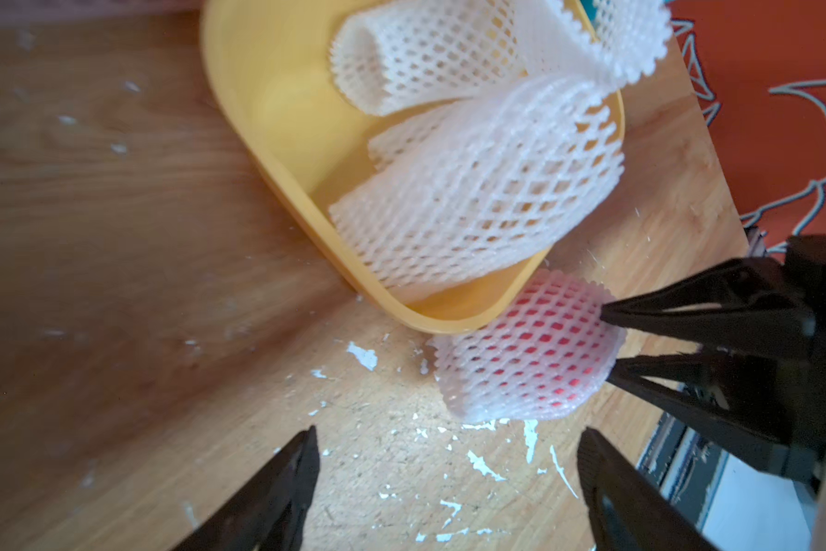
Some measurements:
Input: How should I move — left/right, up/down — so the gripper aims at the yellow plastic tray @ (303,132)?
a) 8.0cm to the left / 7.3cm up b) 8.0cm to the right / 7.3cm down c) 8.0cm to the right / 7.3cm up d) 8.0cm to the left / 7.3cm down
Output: a)
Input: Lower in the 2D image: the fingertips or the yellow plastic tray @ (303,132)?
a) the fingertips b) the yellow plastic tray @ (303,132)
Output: a)
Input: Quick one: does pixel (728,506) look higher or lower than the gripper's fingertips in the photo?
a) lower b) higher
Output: a)
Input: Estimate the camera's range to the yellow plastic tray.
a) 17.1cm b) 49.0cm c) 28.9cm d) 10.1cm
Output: a)
